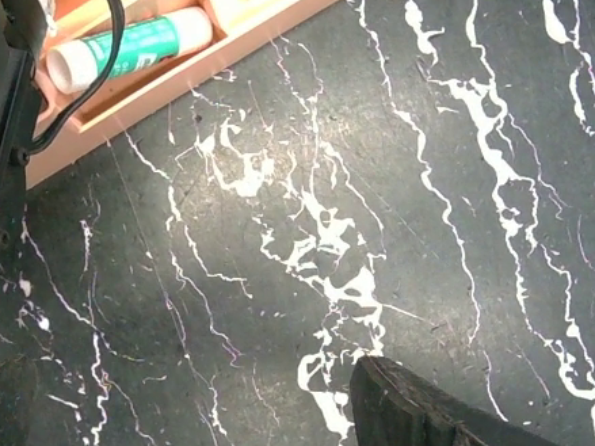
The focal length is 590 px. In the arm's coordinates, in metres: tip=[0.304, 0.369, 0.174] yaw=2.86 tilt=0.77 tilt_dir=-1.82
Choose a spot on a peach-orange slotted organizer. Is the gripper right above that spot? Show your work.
Peach-orange slotted organizer: at (258, 2)
Going straight down, the gripper lands at: (209, 297)
Error right in the image ~ 0.023 m
Error up in the image ~ 0.141 m
Image right, in the arm's axes = (cos(yaw), sin(yaw)) = (cos(2.86), sin(2.86)) = (-0.961, 0.278)
Image up, in the arm's axes = (-sin(yaw), cos(yaw)) = (-0.278, -0.961)
Move = error right * image right + error up * image up = 0.023 * (-0.961, 0.278) + 0.141 * (-0.278, -0.961) = (-0.061, -0.129) m
Target = tip + move = (0.304, 0.369) + (-0.061, -0.129) = (0.243, 0.240) m
Distance to move = sqrt((-0.061)**2 + (-0.129)**2) = 0.143 m
Lined up (within 0.02 m)? 0.143 >= 0.02, so no
